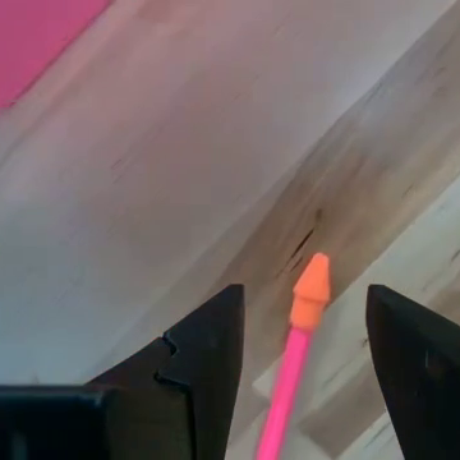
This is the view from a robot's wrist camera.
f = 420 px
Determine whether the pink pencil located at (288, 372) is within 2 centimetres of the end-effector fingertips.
No
